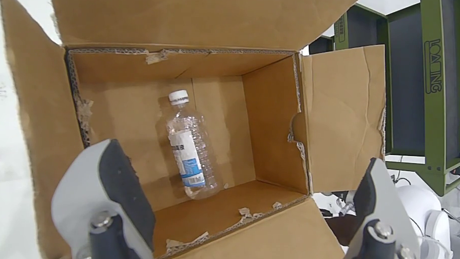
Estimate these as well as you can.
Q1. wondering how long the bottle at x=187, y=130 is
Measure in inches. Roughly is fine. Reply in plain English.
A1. It's 7 inches long.

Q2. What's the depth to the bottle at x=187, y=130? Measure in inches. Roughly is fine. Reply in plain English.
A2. It's about 15 inches away.

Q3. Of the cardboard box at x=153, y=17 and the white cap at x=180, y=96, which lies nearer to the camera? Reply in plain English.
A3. The cardboard box.

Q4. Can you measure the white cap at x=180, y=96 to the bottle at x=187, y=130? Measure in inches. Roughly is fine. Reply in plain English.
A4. Straight line: 2 inches.

